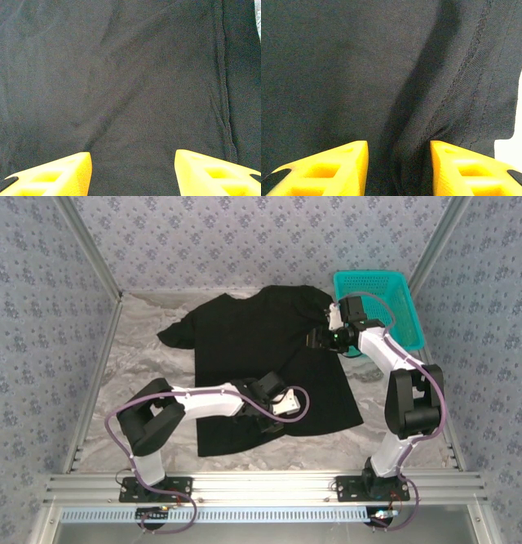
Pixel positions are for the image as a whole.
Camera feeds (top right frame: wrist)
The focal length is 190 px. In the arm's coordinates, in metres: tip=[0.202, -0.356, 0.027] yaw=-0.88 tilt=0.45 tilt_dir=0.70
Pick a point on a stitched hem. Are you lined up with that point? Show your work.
Stitched hem: pixel (480, 51)
Going straight down, the gripper lands at: (398, 149)
Offset right in the picture ≈ 0.043 m
Offset up in the picture ≈ 0.050 m
Picture right, in the arm's axes = (cos(yaw), sin(yaw)) = (cos(-0.88), sin(-0.88)) = (0.637, -0.771)
Picture up, in the arm's axes = (-sin(yaw), cos(yaw)) = (0.771, 0.637)
Move = offset right · picture right + offset up · picture up = 0.043 · (0.637, -0.771) + 0.050 · (0.771, 0.637) = (0.066, -0.001) m
Goal = tip + move = (0.202, -0.356) + (0.066, -0.001) = (0.268, -0.357) m
Distance to move = √(0.066² + (-0.001)²) = 0.066 m
Lined up (within 0.02 m)? 0.066 ≥ 0.02, so no
